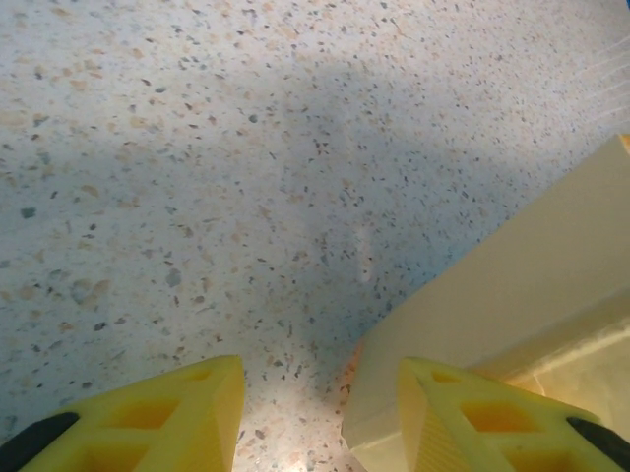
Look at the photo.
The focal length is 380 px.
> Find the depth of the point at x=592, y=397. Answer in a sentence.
The distance from the camera to the point at x=592, y=397 is 3.0in.
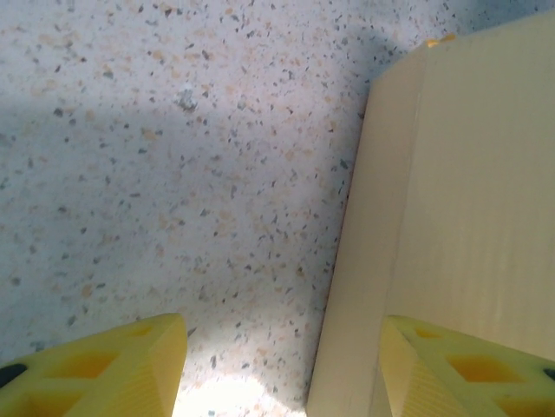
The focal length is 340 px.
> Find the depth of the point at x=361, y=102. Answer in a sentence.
The distance from the camera to the point at x=361, y=102 is 6.3in.
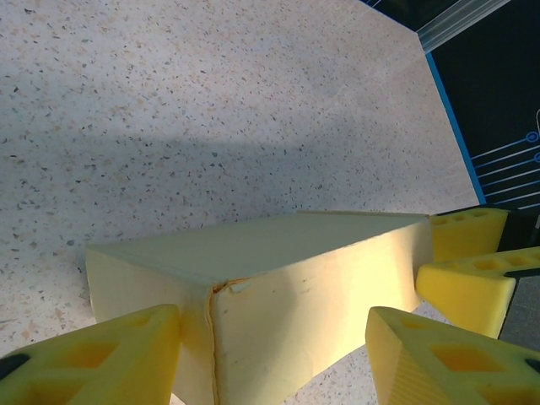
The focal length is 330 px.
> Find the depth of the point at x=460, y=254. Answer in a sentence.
The distance from the camera to the point at x=460, y=254 is 7.8in.
